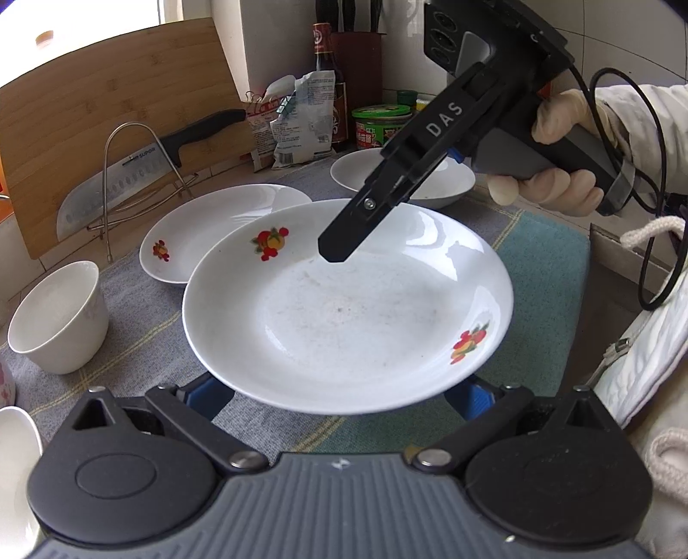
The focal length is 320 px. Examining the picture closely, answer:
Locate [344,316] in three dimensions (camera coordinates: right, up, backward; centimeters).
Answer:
(0.2, -1.6, -18.1)

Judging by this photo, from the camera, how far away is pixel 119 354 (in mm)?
215

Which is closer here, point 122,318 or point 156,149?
point 122,318

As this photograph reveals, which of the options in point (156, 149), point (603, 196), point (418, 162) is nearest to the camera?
point (418, 162)

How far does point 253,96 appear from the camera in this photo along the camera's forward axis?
1.589 ft

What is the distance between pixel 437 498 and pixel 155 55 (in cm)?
51.6

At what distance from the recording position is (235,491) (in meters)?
0.051

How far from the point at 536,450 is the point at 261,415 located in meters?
0.161

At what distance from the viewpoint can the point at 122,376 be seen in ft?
0.648

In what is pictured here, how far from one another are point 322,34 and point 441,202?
0.362 m

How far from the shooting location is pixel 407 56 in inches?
19.27

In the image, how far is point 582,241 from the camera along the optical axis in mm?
300

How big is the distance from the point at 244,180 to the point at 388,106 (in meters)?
0.286

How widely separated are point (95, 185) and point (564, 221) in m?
0.590

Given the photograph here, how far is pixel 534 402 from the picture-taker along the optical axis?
8.2 cm

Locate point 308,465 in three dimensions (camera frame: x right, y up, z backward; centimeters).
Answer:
(-0.7, -3.7, -6.0)

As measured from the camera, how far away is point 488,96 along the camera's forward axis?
11.3cm

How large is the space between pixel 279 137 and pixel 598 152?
17.22 inches

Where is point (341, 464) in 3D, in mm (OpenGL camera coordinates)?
(0, -37, -60)

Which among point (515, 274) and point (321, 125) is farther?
point (321, 125)

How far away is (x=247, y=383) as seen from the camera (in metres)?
0.117

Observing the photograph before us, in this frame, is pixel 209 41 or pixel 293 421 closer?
pixel 293 421

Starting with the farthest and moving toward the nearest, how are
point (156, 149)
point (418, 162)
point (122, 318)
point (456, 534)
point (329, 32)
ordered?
1. point (329, 32)
2. point (156, 149)
3. point (122, 318)
4. point (418, 162)
5. point (456, 534)
